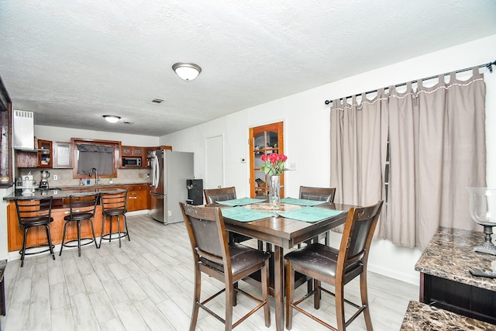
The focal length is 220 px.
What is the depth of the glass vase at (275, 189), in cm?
213.3
